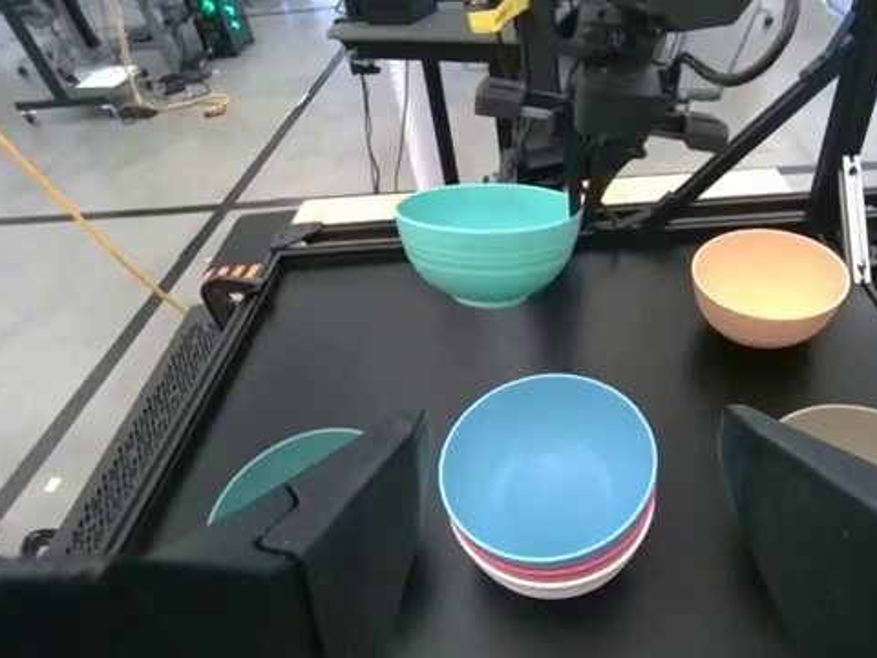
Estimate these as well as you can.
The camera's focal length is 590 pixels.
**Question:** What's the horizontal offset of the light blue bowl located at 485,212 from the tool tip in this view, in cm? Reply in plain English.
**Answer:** With respect to the gripper tips, the lateral displacement of the light blue bowl located at 485,212 is 4.7 centimetres to the left.

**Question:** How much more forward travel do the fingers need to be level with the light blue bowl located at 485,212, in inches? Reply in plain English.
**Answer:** Measured along the approach axis, the fingertips are short of the light blue bowl located at 485,212 by 17.5 inches.

